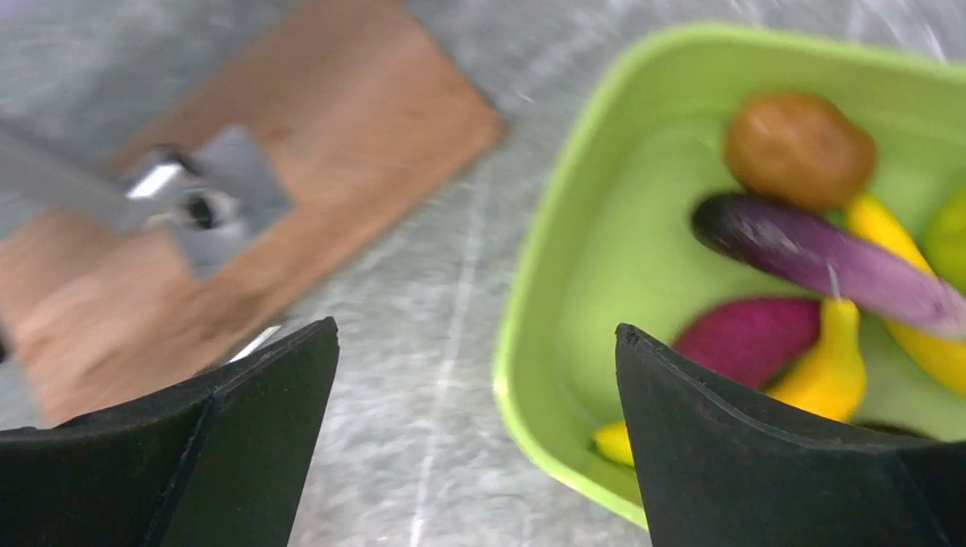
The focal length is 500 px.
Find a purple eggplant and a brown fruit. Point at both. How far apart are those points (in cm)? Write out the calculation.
Purple eggplant: pixel (750, 227), depth ≈ 29.4 cm
Brown fruit: pixel (800, 154), depth ≈ 28.6 cm
Difference across the image ≈ 4.9 cm
Depth difference = 29.4 - 28.6 = 0.8 cm
Distance = √(difference across the image² + depth difference²) = √(4.9² + 0.8²) = 5.0 cm
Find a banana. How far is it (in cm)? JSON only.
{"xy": [936, 353], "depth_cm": 27.1}
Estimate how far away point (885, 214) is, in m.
0.298
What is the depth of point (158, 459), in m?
0.071
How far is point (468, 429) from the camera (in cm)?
34.7
